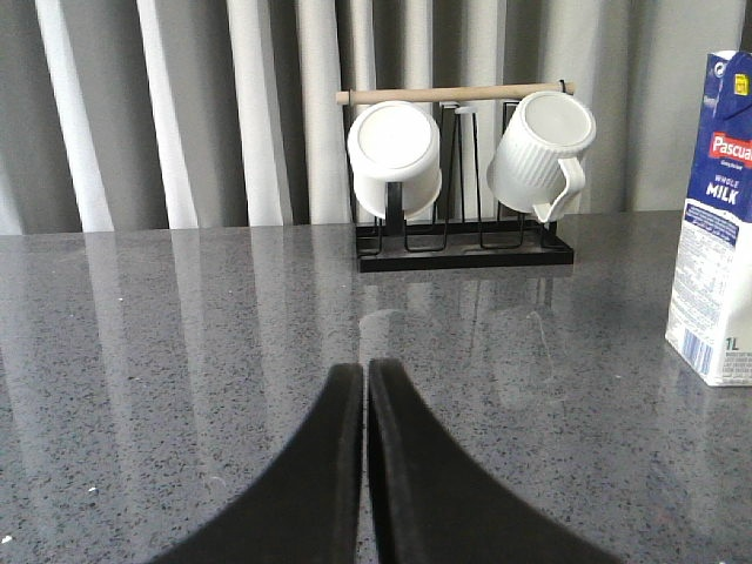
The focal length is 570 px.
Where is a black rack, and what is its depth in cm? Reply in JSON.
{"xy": [525, 247], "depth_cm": 64.6}
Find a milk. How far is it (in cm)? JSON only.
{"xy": [709, 329], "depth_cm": 37.8}
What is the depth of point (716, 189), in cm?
37.4
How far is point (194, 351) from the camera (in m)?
0.446
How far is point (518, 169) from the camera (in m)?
0.554
